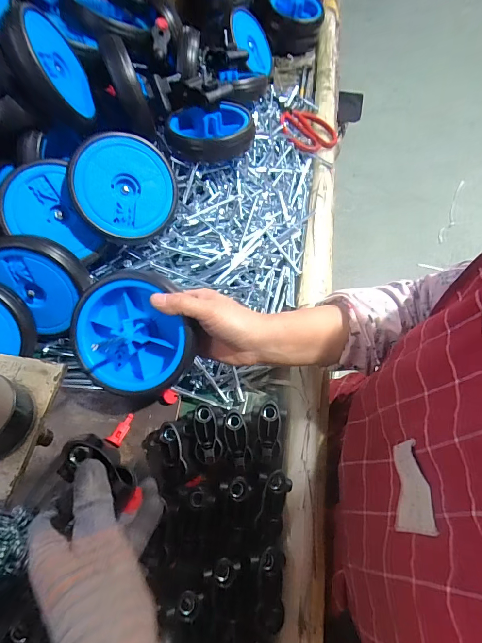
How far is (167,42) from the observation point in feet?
1.864

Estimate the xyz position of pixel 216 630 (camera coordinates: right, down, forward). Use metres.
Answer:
(-0.021, 0.257, 0.289)

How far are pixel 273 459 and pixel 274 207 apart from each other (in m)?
0.358

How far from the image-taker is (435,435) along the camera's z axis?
248 mm

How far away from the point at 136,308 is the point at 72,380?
0.486 ft

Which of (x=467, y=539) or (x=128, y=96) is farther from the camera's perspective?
(x=128, y=96)

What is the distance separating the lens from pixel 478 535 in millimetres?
200

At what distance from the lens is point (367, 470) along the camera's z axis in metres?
0.318

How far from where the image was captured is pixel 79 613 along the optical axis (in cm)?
19.8

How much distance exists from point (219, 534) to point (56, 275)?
0.333 m

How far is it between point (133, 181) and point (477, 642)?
1.655 ft

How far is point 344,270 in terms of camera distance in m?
1.324

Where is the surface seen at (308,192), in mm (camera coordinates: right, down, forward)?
(115, -220, 589)

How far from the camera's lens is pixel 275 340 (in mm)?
348

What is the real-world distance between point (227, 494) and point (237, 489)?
11 mm

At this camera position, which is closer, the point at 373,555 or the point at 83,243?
the point at 373,555

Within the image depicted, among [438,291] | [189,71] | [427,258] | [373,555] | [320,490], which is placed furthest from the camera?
[427,258]

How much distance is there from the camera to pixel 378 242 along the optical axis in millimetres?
1427

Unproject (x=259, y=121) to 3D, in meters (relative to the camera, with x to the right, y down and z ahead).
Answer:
(0.032, -0.339, 0.587)

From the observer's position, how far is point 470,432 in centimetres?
21.7

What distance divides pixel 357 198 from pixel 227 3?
967 millimetres

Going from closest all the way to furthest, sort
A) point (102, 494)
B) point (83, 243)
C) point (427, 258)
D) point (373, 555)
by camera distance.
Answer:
point (102, 494) → point (373, 555) → point (83, 243) → point (427, 258)

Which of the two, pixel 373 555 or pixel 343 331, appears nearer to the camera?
pixel 373 555
